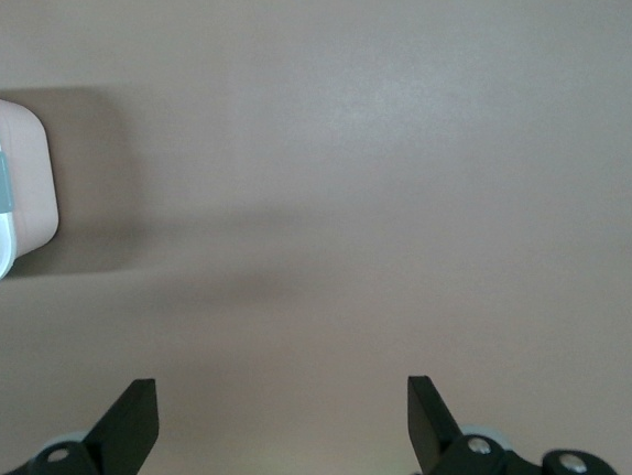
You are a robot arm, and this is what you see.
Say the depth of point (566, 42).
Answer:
approximately 54.7 centimetres
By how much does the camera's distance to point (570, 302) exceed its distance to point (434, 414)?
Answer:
approximately 49.5 centimetres
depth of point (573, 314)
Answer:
approximately 62.3 centimetres
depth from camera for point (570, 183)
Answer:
approximately 58.4 centimetres
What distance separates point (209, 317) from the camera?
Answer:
approximately 62.3 centimetres
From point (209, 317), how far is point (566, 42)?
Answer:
approximately 61.1 centimetres
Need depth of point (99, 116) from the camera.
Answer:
approximately 56.4 centimetres
